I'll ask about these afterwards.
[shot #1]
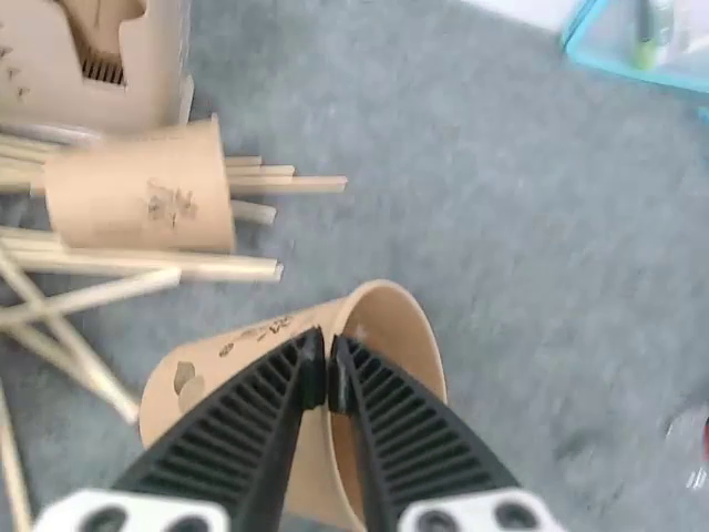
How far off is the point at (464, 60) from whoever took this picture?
about 46.7 cm
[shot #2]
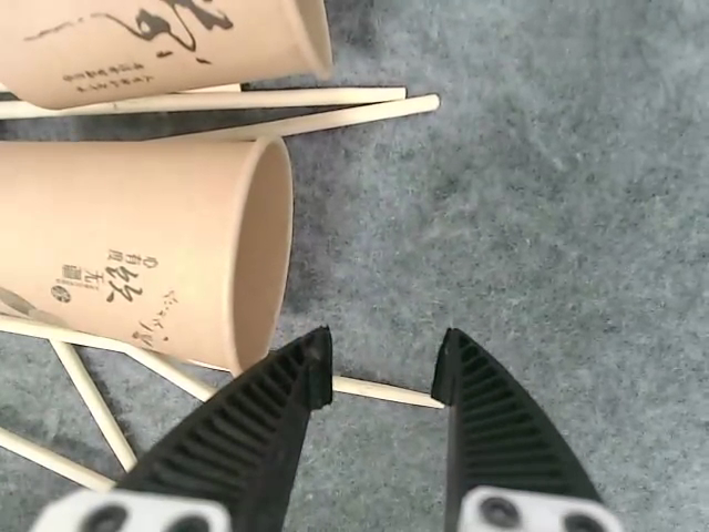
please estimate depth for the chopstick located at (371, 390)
about 19.7 cm
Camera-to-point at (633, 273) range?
about 19.4 cm
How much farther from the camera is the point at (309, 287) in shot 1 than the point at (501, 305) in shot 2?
13.8 cm
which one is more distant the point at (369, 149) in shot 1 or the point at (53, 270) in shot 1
the point at (369, 149) in shot 1
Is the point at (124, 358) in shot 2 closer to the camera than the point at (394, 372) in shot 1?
no
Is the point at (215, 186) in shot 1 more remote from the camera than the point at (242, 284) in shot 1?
no
